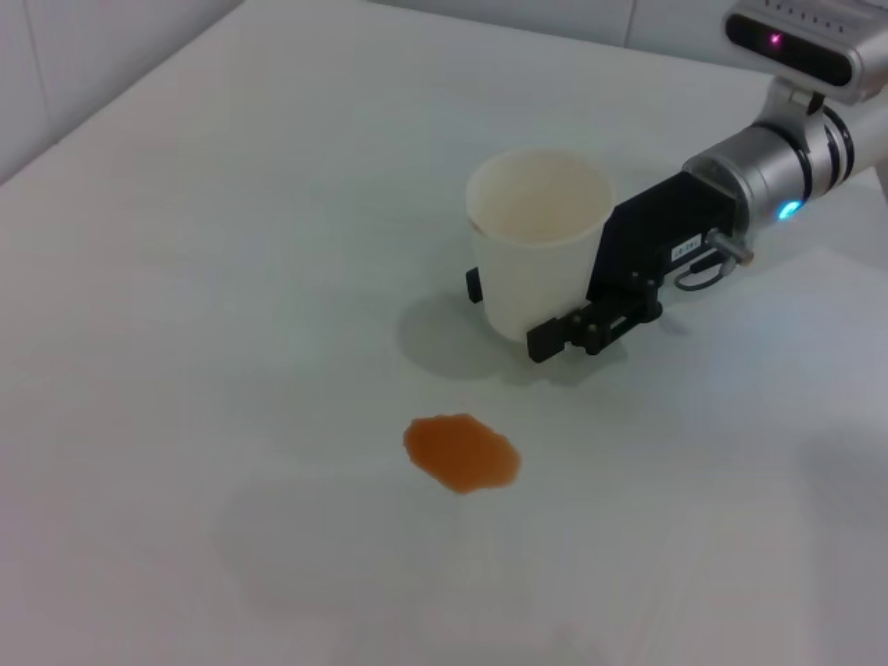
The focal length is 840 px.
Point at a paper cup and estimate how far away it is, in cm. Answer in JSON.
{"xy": [541, 204], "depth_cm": 42.5}
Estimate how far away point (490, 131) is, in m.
0.685
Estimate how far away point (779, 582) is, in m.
0.373
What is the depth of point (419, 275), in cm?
52.1
